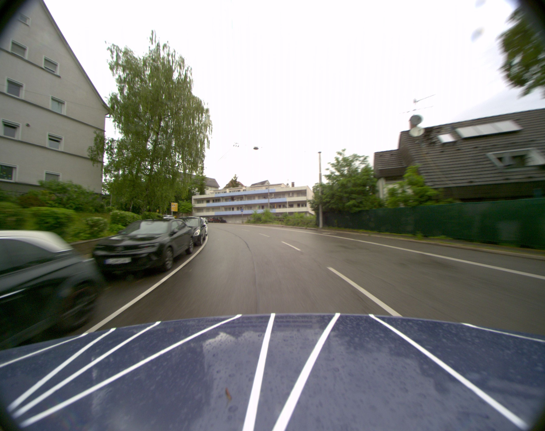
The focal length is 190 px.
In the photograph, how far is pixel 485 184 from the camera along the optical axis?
10.8 metres

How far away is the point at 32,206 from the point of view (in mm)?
10715

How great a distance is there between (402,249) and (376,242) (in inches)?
80.2

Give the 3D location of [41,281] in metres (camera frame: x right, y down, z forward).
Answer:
(-2.86, 0.79, 2.36)

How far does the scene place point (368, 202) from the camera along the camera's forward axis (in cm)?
1632

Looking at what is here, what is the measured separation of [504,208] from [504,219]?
0.42 metres

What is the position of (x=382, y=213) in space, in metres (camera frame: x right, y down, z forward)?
(7.96, -0.30, 13.93)

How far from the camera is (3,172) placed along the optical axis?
498 inches

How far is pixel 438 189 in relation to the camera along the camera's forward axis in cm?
1134

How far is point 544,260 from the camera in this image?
18.2 feet

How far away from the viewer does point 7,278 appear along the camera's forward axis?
6.91 ft

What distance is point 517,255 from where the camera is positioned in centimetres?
619

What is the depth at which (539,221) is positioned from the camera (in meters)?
6.73

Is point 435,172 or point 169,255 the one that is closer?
point 169,255

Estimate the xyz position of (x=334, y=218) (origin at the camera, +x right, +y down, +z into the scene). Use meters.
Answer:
(6.16, 0.13, 19.28)

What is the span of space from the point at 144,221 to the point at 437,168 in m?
20.8

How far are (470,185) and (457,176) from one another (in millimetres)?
990

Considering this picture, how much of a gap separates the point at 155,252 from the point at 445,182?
1548 cm

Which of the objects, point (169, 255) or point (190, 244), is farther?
point (190, 244)

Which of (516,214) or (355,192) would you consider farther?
(355,192)

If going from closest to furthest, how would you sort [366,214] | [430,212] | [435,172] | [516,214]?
[516,214]
[430,212]
[435,172]
[366,214]

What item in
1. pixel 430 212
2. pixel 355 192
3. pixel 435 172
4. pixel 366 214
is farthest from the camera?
pixel 355 192

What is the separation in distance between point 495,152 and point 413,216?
7005 millimetres
